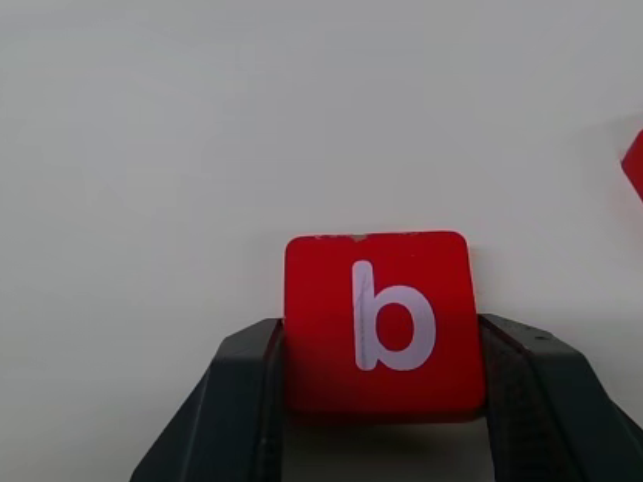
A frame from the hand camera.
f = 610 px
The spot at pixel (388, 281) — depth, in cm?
It's 9.8 centimeters away.
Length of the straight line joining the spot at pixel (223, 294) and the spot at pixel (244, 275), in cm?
Just about 0.6 centimeters.
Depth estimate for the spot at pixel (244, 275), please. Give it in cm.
The spot at pixel (244, 275) sits about 12.0 centimeters away.
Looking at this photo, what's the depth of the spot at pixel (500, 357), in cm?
8.4 centimeters from the camera.
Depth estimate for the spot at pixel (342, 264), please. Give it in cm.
Its depth is about 10.0 centimeters.
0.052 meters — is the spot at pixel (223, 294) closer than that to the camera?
no
